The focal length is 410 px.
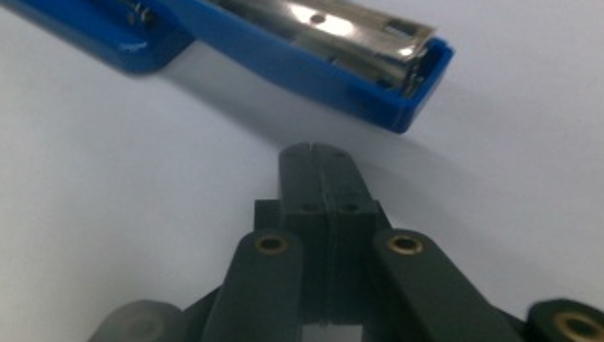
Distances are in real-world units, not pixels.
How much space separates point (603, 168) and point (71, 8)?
0.18 metres

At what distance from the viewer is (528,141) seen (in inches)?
5.12

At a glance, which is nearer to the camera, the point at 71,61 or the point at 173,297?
the point at 173,297

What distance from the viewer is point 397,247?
68 mm

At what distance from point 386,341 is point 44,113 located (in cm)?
12.0

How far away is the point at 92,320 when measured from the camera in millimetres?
97

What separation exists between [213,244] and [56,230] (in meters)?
0.04

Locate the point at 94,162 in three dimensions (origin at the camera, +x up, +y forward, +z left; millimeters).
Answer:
(2, 118, 61)

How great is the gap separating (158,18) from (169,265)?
80 millimetres

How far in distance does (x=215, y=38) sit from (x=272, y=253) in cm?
7.3

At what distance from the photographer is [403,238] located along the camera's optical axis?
0.228 ft

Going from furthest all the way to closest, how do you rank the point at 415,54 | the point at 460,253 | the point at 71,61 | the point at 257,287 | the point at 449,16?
the point at 449,16 → the point at 71,61 → the point at 460,253 → the point at 415,54 → the point at 257,287

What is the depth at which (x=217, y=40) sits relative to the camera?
0.375 ft

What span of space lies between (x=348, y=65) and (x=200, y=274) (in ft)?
0.21

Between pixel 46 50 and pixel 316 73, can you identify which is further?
pixel 46 50

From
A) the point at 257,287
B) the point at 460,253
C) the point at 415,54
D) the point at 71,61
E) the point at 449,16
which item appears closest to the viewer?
the point at 257,287

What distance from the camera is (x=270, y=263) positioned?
0.06 metres

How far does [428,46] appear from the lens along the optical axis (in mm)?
95

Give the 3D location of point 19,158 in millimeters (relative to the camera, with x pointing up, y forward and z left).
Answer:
(4, 117, 84)

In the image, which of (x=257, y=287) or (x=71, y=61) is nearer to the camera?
(x=257, y=287)

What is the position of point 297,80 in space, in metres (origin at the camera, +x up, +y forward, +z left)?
(0.023, 0.106, 0.001)

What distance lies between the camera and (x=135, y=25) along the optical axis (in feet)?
0.42

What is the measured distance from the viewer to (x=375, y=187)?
0.391ft
